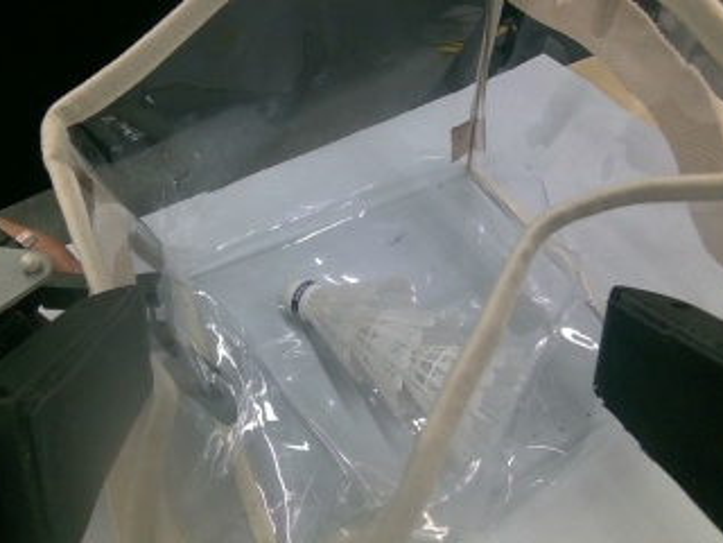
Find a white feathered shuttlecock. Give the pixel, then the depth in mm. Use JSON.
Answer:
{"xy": [380, 333], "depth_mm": 314}

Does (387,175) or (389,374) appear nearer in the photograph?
(389,374)

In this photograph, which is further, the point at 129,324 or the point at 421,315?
the point at 421,315

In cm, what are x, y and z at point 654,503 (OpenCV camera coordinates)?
(14.5, 11.5, 25.3)

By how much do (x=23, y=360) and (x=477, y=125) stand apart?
33.4 centimetres

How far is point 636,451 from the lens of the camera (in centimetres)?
26.7

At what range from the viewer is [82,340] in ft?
0.22

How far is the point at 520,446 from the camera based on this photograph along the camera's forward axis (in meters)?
0.27

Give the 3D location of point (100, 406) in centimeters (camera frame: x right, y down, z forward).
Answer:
(-3.9, 2.0, 7.0)

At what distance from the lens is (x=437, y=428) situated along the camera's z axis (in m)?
0.12

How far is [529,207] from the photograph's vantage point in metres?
0.37

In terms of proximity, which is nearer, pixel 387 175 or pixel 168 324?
pixel 168 324

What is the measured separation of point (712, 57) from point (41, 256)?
7.95 inches

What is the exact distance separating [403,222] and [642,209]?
0.17 meters

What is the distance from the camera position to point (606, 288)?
1.062 ft

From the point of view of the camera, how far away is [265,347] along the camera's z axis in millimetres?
312

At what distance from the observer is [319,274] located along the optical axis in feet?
1.13

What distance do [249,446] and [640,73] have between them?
0.854 feet

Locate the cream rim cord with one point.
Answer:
(482, 340)
